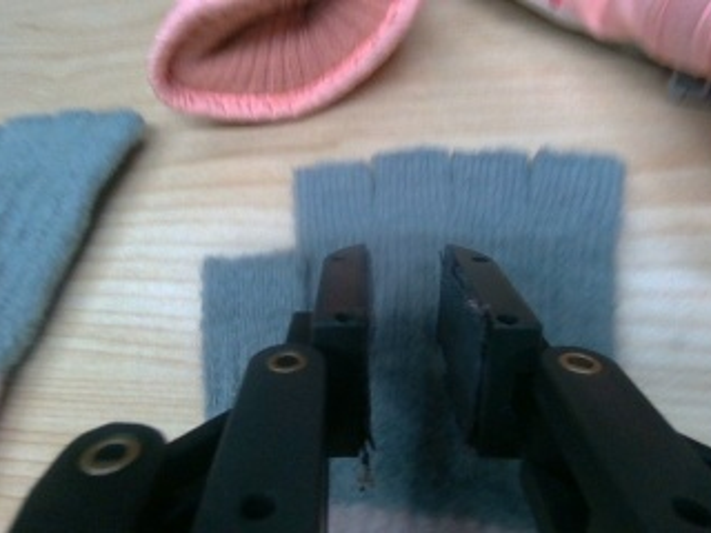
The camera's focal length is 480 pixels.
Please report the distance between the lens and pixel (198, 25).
It's 0.150 meters away.
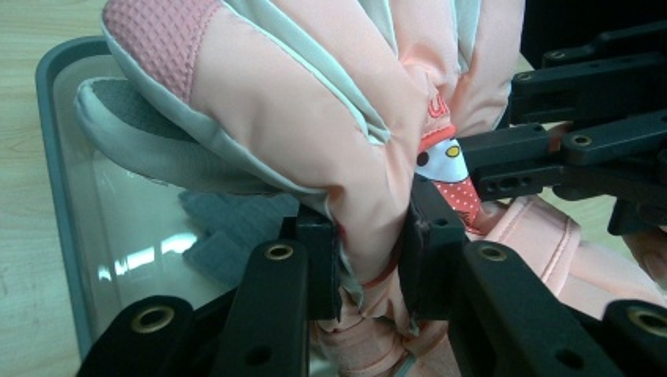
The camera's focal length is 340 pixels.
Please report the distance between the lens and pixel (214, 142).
It's 0.067 meters away.
